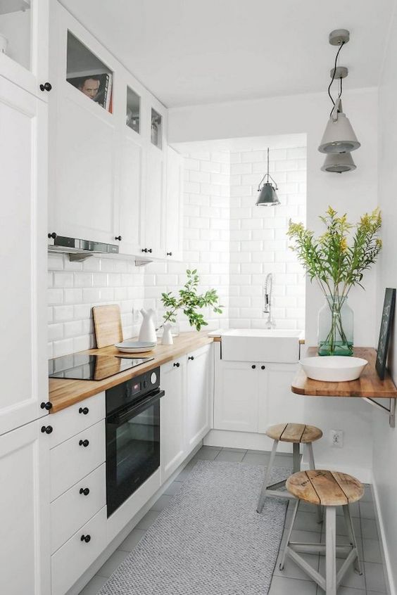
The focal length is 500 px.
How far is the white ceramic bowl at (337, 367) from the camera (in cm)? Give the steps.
Edge pixels: (299, 363), (367, 363)
Physical span ≈ 30.8 cm
Span in pixels = 367 − 299 = 68 px
Distance = focal length × physical span ÷ span in pixels = 500 × 30.8 ÷ 68 = 226.5 cm
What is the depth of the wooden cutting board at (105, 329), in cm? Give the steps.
Edge pixels: (105, 304), (109, 346)
Physical span ≈ 27.8 cm
Span in pixels = √((109 − 105)² + (346 − 304)²) = 42 px
Distance = focal length × physical span ÷ span in pixels = 500 × 27.8 ÷ 42 = 331.0 cm
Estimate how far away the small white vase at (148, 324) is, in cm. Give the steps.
Edge pixels: (150, 308), (147, 343)
Physical span ≈ 23.5 cm
Span in pixels = √((150 − 147)² + (343 − 308)²) = 35 px
Distance = focal length × physical span ÷ span in pixels = 500 × 23.5 ÷ 35 = 335.7 cm
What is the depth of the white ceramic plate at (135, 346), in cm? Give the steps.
Edge pixels: (115, 347), (155, 347)
Physical span ≈ 24.7 cm
Span in pixels = 155 − 115 = 40 px
Distance = focal length × physical span ÷ span in pixels = 500 × 24.7 ÷ 40 = 308.8 cm
